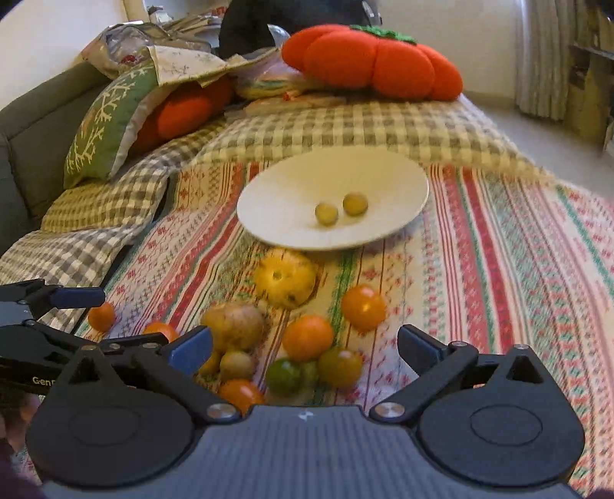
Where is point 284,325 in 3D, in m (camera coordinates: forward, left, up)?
(0.240, 0.018, -0.055)

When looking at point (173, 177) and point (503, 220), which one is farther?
point (173, 177)

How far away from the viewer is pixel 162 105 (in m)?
0.498

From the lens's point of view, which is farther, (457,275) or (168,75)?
(168,75)

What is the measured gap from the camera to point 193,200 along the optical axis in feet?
1.425

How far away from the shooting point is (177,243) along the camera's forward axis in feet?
1.203

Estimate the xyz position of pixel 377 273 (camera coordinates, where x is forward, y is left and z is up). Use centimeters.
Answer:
(25.7, -6.7, -1.1)

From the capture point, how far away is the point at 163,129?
51.7 cm

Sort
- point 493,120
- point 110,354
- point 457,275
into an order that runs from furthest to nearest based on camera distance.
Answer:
point 493,120 > point 457,275 > point 110,354

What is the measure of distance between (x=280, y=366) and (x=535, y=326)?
0.217 meters

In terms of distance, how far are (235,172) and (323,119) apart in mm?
162

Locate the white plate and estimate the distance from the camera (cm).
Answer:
(291, 230), 29.7 cm

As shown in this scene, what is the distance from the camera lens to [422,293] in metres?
0.232

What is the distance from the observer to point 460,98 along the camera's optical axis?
18.38 inches

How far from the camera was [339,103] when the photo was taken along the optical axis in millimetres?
456

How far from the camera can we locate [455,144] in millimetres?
332

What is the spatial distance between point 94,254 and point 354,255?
352 mm

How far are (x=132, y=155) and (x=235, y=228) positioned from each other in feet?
1.240
